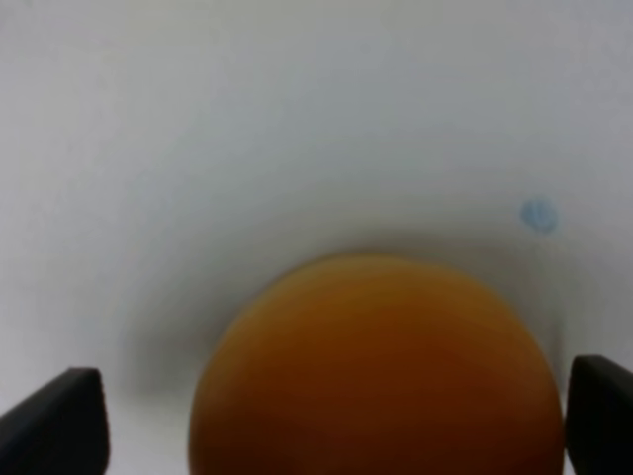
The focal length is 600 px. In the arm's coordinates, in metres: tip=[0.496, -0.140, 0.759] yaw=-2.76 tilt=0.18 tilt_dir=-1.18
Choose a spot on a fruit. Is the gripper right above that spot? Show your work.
Fruit: pixel (377, 366)
Spot straight below the gripper: (331, 388)
Offset right in the picture: about 0.007 m
Offset up in the picture: about 0.010 m
Picture right, in the arm's axes = (cos(yaw), sin(yaw)) = (cos(-2.76), sin(-2.76)) = (-0.928, -0.372)
Picture up, in the arm's axes = (-sin(yaw), cos(yaw)) = (0.372, -0.928)
Move = offset right * picture right + offset up * picture up = 0.007 * (-0.928, -0.372) + 0.010 * (0.372, -0.928) = (-0.003, -0.012) m
New position = tip + move = (0.496, -0.140) + (-0.003, -0.012) = (0.493, -0.152) m
Length of the move = sqrt((-0.003)^2 + (-0.012)^2) = 0.012 m
Lined up (within 0.02 m)? 0.012 < 0.02, so yes
